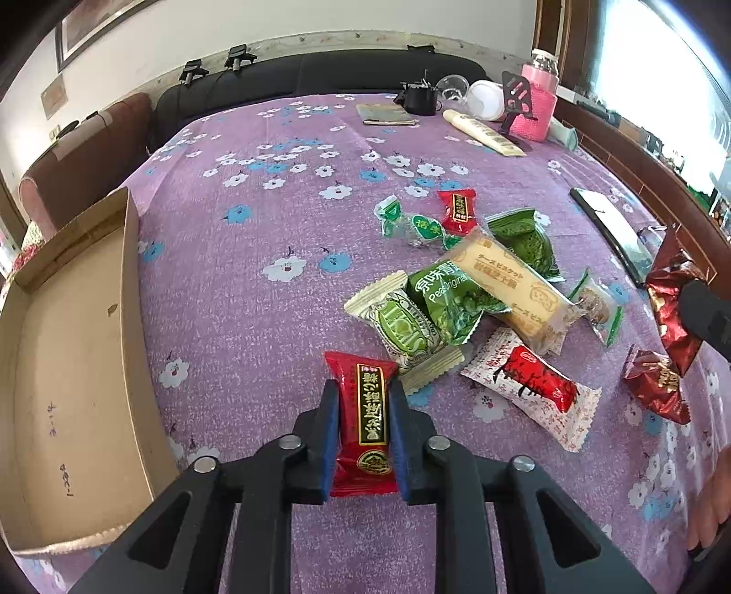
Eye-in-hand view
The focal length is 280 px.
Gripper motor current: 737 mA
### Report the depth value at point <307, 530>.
Somewhere near 9.2 cm.

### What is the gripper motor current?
The gripper motor current is 737 mA.

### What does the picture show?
A black gripper is positioned around a red wrapped snack on a table with a purple floral cloth, with more wrapped snacks nearby.

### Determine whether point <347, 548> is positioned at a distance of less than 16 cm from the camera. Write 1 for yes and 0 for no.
1

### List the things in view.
There are wrapped snacks, an open cardboard box, a phone, a pink bottle, a tube, a black gripper and a floral tablecloth.

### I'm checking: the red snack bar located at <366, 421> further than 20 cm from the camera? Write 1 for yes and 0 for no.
0

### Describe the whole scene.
A table covered with a purple cloth with white and blue flowers holds a scattered group of red, green, white and tan wrapped snacks. An open cardboard box sits on the left, and a pink bottle and other small items are at the far end. A black gripper reaches in from the bottom, and part of a hand shows at the right edge.

